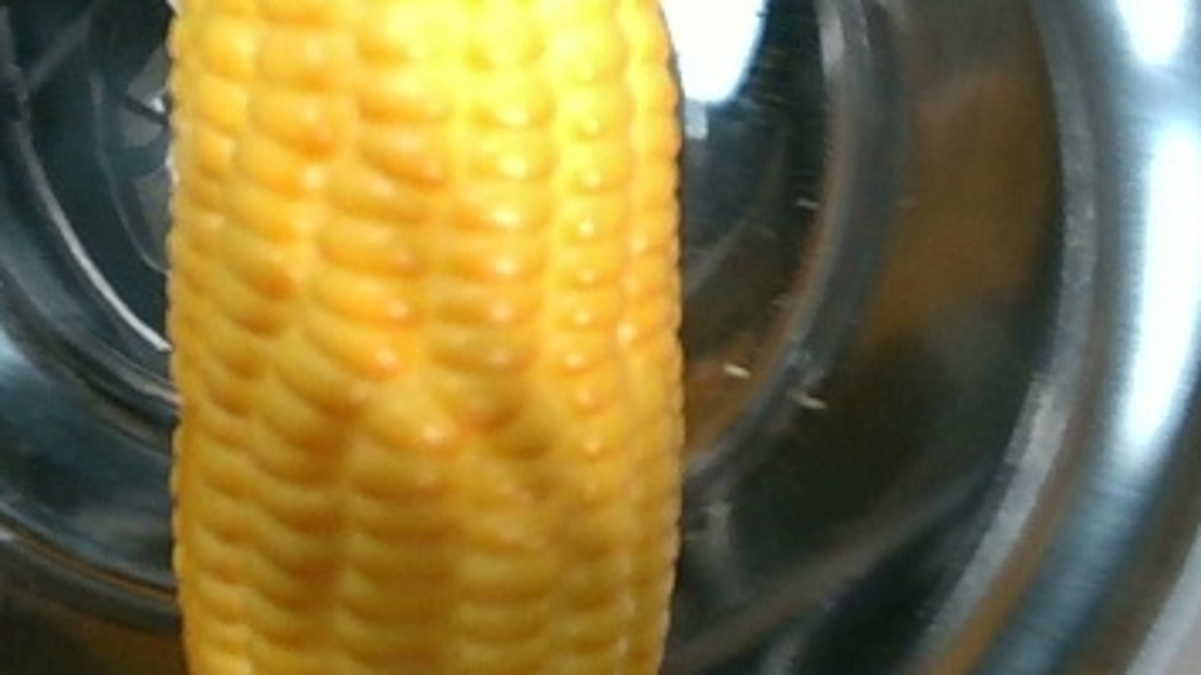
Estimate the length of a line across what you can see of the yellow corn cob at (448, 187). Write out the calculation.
Physical span ≈ 4.1 cm
Edge pixels: (177, 187), (676, 187)
Span in the image = 676 - 177 = 499 px
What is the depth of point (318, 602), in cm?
10.9
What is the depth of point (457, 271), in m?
0.10
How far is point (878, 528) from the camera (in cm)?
19.9
